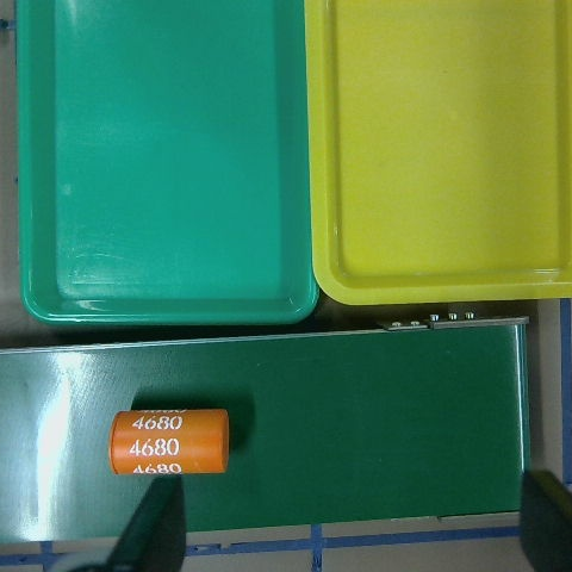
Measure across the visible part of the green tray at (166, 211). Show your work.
Physical size ≈ 24.5 cm
Opposite edges: (20, 163), (307, 159)
Size in the image = √((307 - 20)² + (163 - 159)²) = 287 px
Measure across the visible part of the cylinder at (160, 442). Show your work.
Physical size ≈ 8.8 cm
Opposite edges: (110, 442), (228, 442)
Size in the image = 228 - 110 = 118 px
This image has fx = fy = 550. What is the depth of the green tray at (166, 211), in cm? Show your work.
Depth = focal length · physical size / size in the image = 550 · 24.5 / 287 = 47.0 cm
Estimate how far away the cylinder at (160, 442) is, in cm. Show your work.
Depth = focal length · physical size / size in the image = 550 · 8.8 / 118 = 41.0 cm
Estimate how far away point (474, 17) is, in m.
0.498
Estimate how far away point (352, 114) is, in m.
0.496
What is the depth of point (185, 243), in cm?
49.4
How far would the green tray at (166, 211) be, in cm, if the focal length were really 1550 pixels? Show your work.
Depth = focal length · physical size / size in the image = 1550 · 24.5 / 287 = 132.3 cm
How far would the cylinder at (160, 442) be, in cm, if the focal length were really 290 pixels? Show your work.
Depth = focal length · physical size / size in the image = 290 · 8.8 / 118 = 21.6 cm
